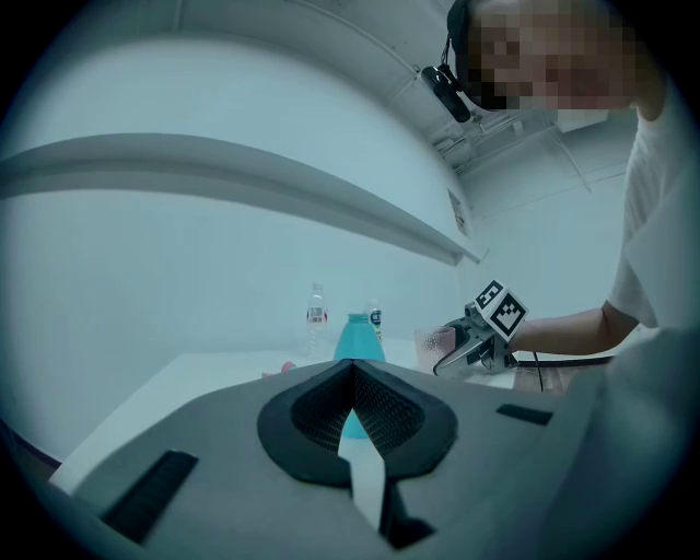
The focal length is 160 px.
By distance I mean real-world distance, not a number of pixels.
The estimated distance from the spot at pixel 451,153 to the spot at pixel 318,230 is 254.7 centimeters.
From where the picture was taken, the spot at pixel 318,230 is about 75.7 centimeters away.
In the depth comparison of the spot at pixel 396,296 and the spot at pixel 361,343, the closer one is the spot at pixel 361,343.
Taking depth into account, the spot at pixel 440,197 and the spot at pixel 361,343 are 172.6 centimeters apart.
